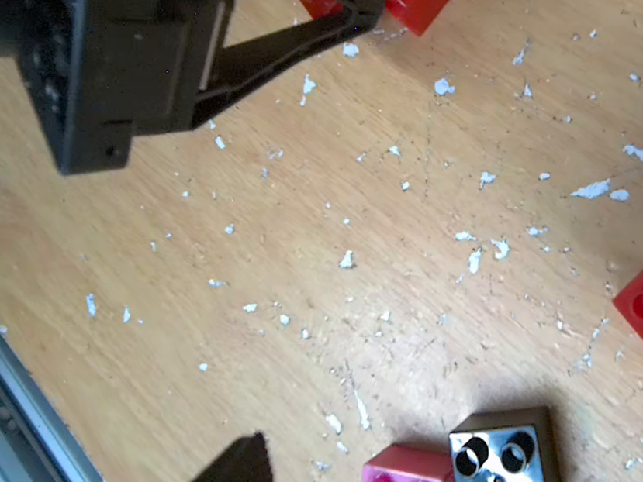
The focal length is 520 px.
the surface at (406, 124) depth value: 21.5 centimetres
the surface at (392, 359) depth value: 21.7 centimetres
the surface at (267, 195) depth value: 25.7 centimetres
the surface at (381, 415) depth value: 21.9 centimetres
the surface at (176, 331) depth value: 28.5 centimetres
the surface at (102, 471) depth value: 30.7 centimetres
